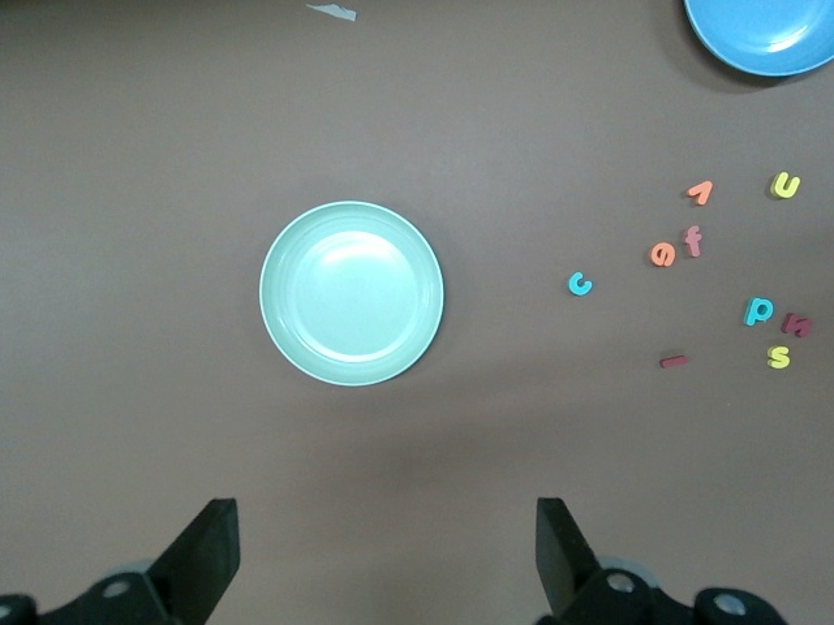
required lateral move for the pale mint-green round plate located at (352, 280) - Left.
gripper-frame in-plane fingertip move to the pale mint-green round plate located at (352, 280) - 66 millimeters left, 69 millimeters up.
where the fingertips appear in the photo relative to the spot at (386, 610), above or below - Above.
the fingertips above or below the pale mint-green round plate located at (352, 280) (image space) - Below.
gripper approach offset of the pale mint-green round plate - 399 millimeters.
